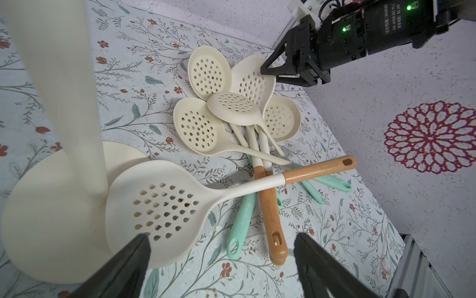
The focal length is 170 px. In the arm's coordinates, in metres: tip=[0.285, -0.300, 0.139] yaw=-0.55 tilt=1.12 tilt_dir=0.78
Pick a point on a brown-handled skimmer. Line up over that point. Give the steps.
Brown-handled skimmer: pixel (164, 206)
Spot straight below the gripper: (179, 254)
Offset right in the image ≈ -0.022 m
Offset up in the image ≈ 0.050 m
Image right, in the arm's axes = (cos(yaw), sin(yaw)) = (cos(-0.55), sin(-0.55)) = (0.853, -0.523)
Image up, in the arm's axes = (-sin(yaw), cos(yaw)) = (0.523, 0.853)
Move = offset right × image right + offset up × image up = -0.022 × (0.853, -0.523) + 0.050 × (0.523, 0.853) = (0.007, 0.054) m
New position = tip + move = (0.285, -0.300) + (0.007, 0.054) = (0.292, -0.246) m
Distance to move = √(0.007² + 0.054²) = 0.054 m
Lined up already (within 0.02 m)? 0.054 ≥ 0.02, so no
